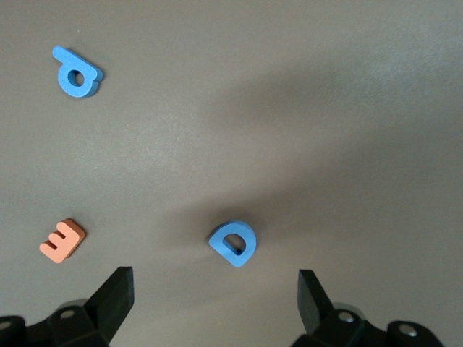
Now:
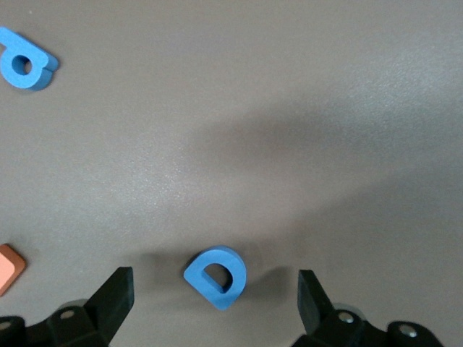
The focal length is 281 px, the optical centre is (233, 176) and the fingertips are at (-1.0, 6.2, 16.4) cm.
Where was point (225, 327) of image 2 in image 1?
[239, 279]
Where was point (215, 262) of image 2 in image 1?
[232, 232]
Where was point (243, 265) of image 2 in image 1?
[254, 235]
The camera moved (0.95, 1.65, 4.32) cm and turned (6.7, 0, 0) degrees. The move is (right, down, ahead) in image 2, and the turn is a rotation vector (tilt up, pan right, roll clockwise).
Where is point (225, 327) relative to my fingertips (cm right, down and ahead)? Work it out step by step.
In image 1: (239, 279)
Lens distortion: small
With the camera's turn undone = (239, 279) rotated by (-6.7, 0, 0) degrees = (239, 318)
Disparity in x = 239 - 225 = 14 px
Pixels from centre = 239 - 233 = 6 px
Depth = (focal length · move right - pixels from centre · move ahead) / disparity = (281 · 0.95 - 6 · 4.32) / 14 = (266.95 - 25.92) / 14 = 241.03 / 14 = 17.2 cm
Right of the camera = (x - centre x) · depth / focal length = (225 - 233) · 17.2 / 281 = -0.5 cm
Down from the camera = (y - centre y) · depth / focal length = (327 - 176) · 17.2 / 281 = 9.2 cm
Offset = (right, down, depth) - fingertips = (-0.5, 9.2, 17.2) - (-1.0, 6.2, 16.4) = (0.5, 3.0, 0.8) cm
Is that point where the fingertips would close? no
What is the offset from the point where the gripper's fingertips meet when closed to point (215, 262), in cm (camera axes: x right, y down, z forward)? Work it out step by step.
In image 1: (232, 232)
Lens distortion: small
With the camera's turn undone = (232, 232) rotated by (-6.7, 0, 0) degrees = (232, 267)
Disparity in x = 232 - 215 = 17 px
Pixels from centre = 232 - 233 = -1 px
Depth = (focal length · move right - pixels from centre · move ahead) / disparity = (281 · 0.95 - (-1) · 4.32) / 17 = (266.95 - (-4.32)) / 17 = 271.27 / 17 = 16.0 cm
Right of the camera = (x - centre x) · depth / focal length = (215 - 233) · 16.0 / 281 = -1.0 cm
Down from the camera = (y - centre y) · depth / focal length = (262 - 176) · 16.0 / 281 = 4.9 cm
Offset = (right, down, depth) - fingertips = (-1.0, 4.9, 16.0) - (-1.0, 6.2, 16.4) = (0.0, -1.3, -0.4) cm
Is that point where the fingertips would close? maybe
